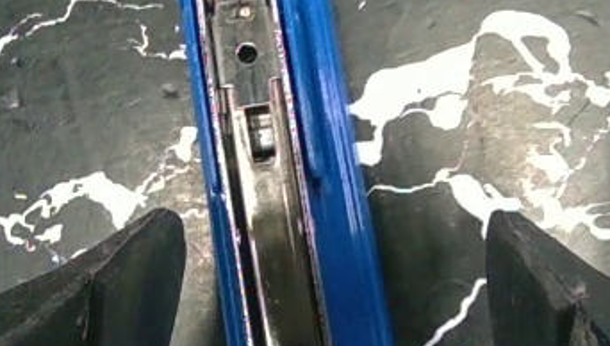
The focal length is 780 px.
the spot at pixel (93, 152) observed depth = 181 mm
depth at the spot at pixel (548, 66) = 168 mm
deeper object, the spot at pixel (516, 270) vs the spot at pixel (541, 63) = the spot at pixel (541, 63)
